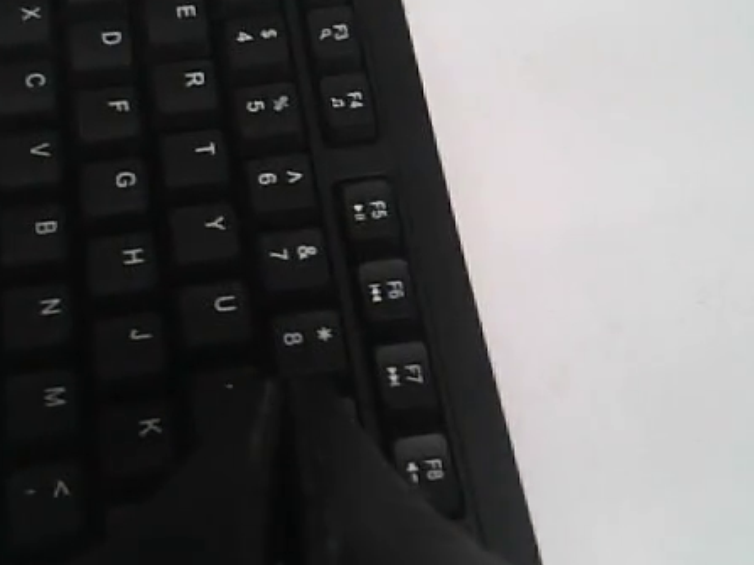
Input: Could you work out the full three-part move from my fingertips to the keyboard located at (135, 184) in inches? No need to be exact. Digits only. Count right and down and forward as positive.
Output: -1, -1, 3
